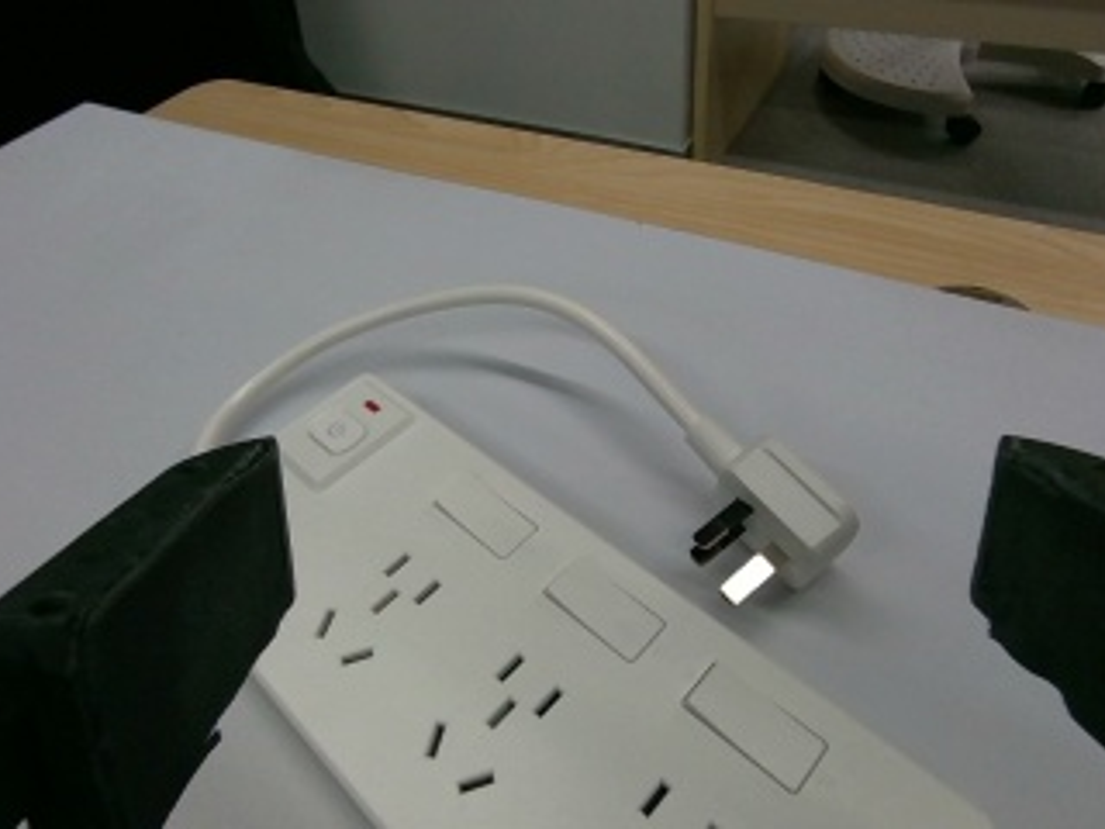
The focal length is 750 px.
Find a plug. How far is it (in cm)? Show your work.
Pixel: (792, 519)
Endpoints: (720, 484), (813, 576)
Apparent size = √((813 - 720)² + (576 - 484)²) = 131 px
Real size ≈ 3.4 cm
Distance from the camera = focal length × real size / apparent size = 750 × 3.4 / 131 = 19.5 cm
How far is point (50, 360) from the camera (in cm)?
31.5
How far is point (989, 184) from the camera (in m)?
1.454
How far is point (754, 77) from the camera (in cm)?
164.5
